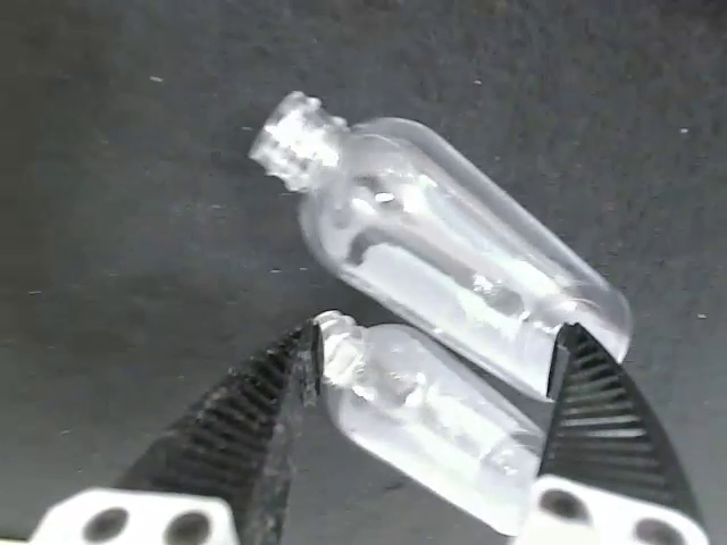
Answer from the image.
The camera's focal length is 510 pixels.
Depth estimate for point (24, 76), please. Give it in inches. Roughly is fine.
Close to 5 inches.
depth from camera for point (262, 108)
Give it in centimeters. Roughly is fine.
I'd estimate 13 centimeters.
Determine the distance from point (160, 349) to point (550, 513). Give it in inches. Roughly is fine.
Straight line: 6 inches.
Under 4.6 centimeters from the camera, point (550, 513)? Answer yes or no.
no
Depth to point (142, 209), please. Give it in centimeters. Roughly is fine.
14 centimeters.
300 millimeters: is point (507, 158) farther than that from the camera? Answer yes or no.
no
